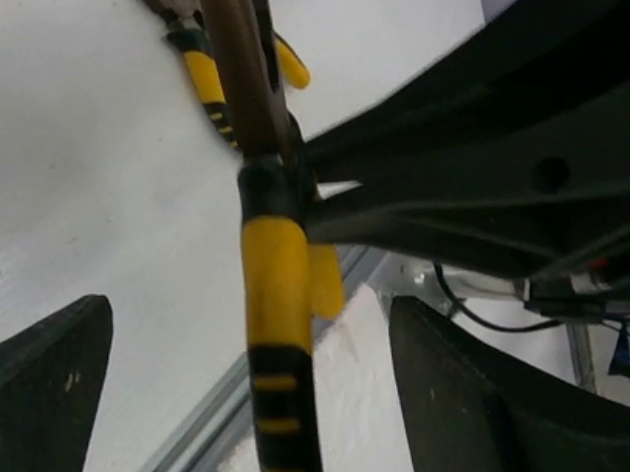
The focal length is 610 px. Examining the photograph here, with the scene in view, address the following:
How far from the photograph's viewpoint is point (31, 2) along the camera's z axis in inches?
9.49

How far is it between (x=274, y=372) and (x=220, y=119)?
0.718 feet

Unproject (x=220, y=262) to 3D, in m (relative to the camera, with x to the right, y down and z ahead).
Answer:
(-0.053, 0.015, 0.333)

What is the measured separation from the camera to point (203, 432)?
0.326 meters

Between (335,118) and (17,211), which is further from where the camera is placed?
(335,118)

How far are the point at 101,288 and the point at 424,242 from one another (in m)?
0.160

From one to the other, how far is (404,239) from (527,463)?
107 millimetres

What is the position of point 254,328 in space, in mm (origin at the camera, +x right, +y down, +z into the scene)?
(-13, 20, 127)

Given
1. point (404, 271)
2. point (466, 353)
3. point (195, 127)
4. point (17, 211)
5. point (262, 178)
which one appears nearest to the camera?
point (466, 353)

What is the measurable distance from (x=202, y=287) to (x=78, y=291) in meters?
0.076

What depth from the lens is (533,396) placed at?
0.084 meters

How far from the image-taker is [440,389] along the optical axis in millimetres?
107

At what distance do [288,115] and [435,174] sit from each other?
0.124 ft

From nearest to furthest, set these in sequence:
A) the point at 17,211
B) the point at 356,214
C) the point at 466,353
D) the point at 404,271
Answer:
the point at 466,353
the point at 356,214
the point at 17,211
the point at 404,271

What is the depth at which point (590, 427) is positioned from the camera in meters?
0.068

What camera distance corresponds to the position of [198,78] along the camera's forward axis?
30.6cm

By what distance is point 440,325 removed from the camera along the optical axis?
11.9 centimetres

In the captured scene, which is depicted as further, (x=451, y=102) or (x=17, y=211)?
(x=17, y=211)

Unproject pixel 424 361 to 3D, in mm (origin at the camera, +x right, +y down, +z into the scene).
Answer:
(21, 24, 118)

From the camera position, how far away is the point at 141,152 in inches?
11.33

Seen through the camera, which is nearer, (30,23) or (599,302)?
(30,23)

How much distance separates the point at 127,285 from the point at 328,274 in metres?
0.160

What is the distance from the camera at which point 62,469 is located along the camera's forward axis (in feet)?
0.376
